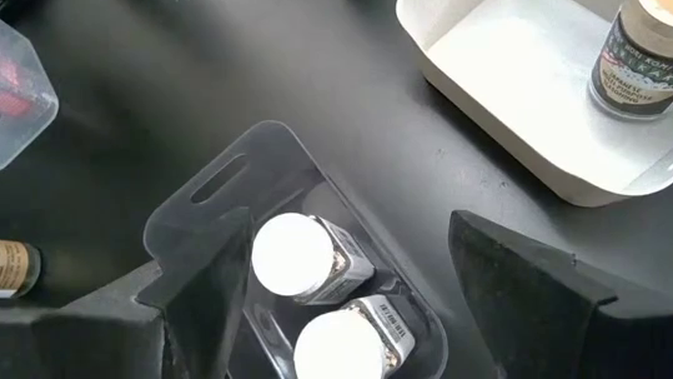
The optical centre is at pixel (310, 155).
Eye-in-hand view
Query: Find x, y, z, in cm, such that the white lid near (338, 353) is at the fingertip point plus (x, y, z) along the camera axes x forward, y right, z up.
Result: [8.7, 0.2, -7.9]
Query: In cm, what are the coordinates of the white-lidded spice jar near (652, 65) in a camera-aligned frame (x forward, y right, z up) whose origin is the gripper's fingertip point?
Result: [10.6, 17.3, 6.6]
